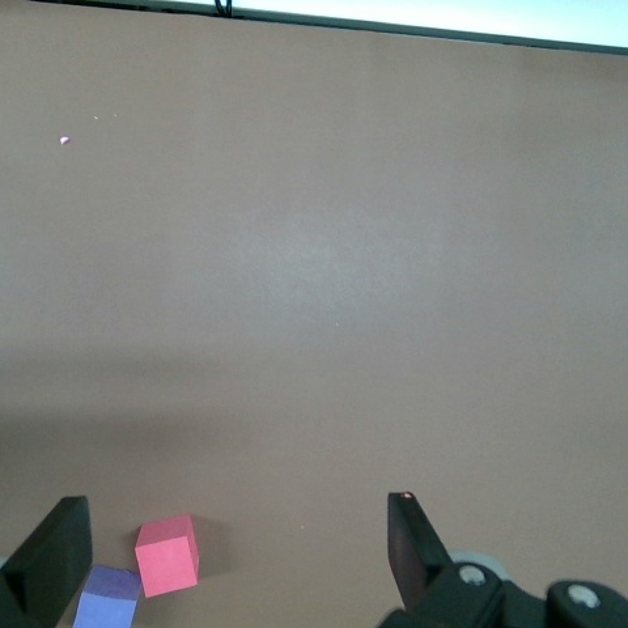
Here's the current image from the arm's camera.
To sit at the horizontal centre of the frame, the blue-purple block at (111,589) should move right.
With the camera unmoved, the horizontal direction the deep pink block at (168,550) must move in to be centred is right.
